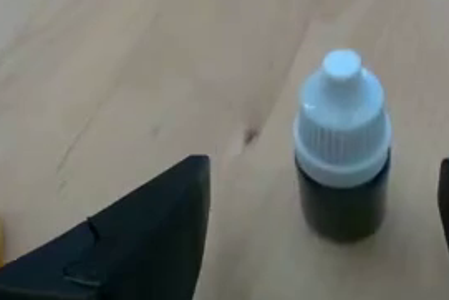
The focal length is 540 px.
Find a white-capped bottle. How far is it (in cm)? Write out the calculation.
Position in the image: (343, 133)
Opposite edges: (295, 145), (390, 145)
Size in the image = 390 − 295 = 95 px
True size ≈ 1.7 cm
Distance = focal length × true size / size in the image = 540 × 1.7 / 95 = 9.7 cm
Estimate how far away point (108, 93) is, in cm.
15.1
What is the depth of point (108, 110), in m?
0.147
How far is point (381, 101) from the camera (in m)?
0.091
